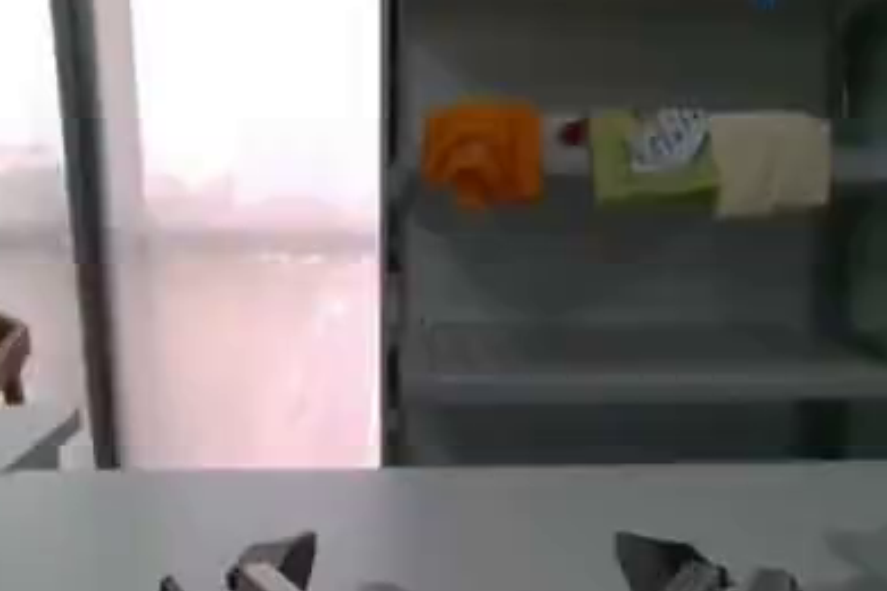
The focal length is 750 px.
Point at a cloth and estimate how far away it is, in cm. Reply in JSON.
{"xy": [483, 135], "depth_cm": 112.8}
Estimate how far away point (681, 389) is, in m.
1.235
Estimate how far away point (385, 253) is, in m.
1.533
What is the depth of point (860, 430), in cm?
150.2
